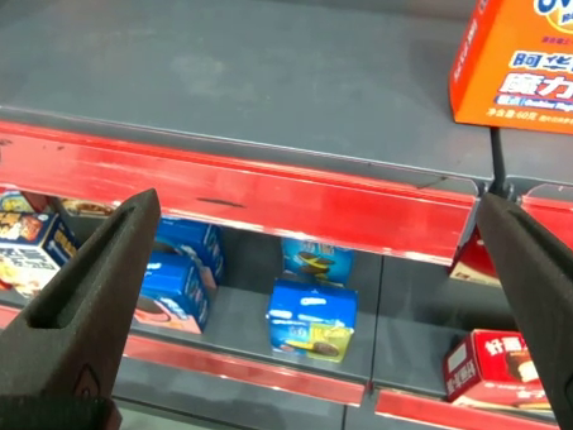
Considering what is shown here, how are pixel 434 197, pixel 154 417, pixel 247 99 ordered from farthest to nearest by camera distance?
1. pixel 154 417
2. pixel 247 99
3. pixel 434 197

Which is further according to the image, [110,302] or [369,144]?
[369,144]

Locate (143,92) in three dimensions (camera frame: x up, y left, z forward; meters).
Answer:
(0.071, 0.083, 0.241)

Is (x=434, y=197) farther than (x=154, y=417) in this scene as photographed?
No

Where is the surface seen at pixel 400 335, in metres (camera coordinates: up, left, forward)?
(-0.168, -0.158, 0.571)

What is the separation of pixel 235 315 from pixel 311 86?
42.0 centimetres

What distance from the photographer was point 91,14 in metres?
0.291

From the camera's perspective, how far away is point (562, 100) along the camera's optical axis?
7.62 inches

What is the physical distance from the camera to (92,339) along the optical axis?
3.20 inches

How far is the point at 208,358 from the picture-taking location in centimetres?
56.7

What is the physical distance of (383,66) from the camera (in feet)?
0.808

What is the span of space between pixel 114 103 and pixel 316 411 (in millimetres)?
713

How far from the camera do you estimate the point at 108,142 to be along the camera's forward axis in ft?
0.729

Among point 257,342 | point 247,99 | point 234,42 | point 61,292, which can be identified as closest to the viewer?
point 61,292

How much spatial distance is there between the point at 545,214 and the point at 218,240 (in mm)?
452

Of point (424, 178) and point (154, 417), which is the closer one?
point (424, 178)

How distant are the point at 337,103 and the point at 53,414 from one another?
202 mm

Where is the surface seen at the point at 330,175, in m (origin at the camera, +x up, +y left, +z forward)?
(0.020, -0.022, 0.205)

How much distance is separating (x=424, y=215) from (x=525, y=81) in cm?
7.7

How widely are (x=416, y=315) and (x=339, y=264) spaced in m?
0.139

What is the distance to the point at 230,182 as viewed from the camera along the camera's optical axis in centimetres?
21.7

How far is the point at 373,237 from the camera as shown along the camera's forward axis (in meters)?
0.218

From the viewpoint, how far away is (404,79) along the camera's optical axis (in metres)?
0.239
